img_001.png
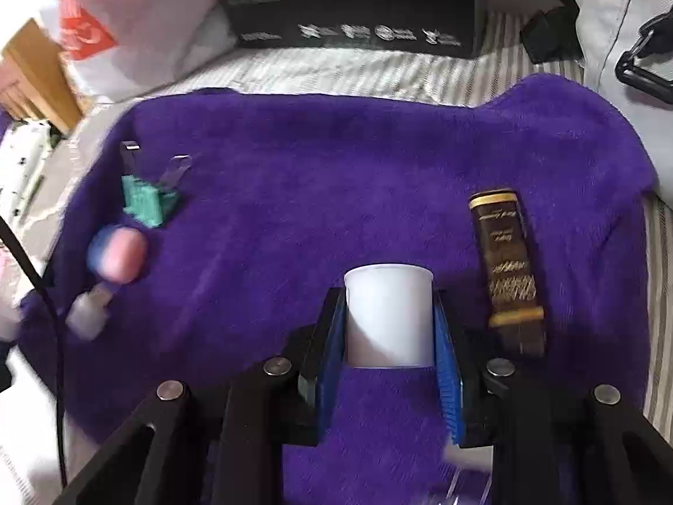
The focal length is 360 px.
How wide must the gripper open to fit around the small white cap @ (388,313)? 2.7 centimeters
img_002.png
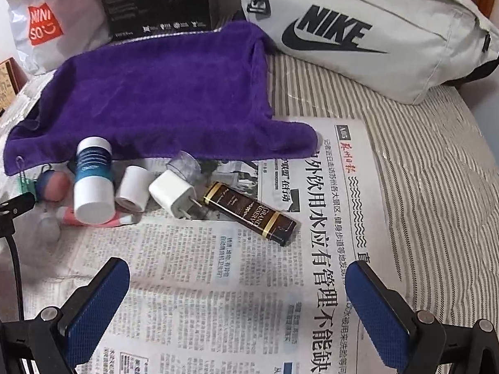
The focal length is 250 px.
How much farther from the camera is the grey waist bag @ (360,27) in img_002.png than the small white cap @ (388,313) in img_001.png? 13.6 centimeters
